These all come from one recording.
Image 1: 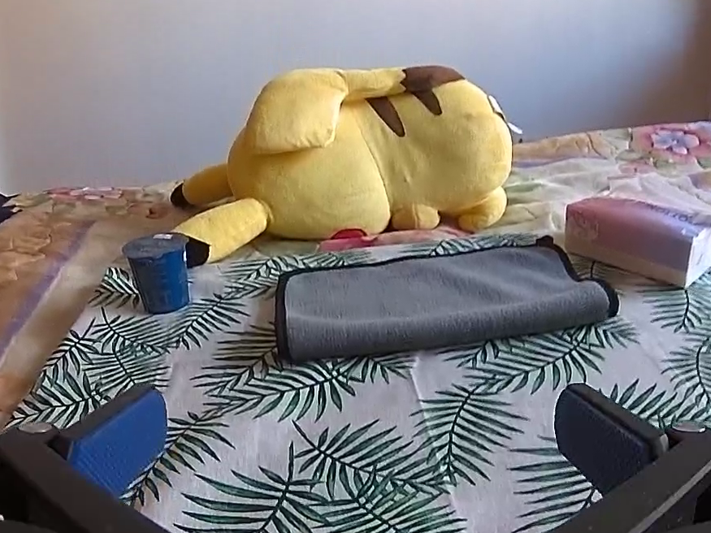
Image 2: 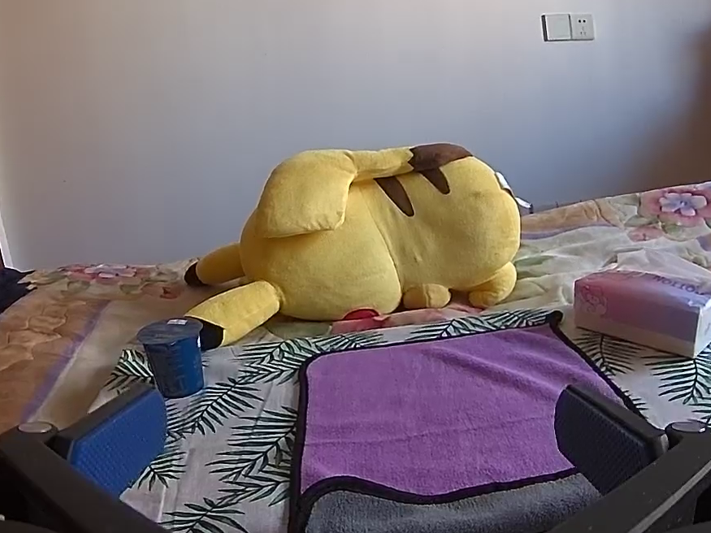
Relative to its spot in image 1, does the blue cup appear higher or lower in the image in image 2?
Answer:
lower
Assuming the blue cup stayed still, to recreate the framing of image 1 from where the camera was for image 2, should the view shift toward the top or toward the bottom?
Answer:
toward the bottom
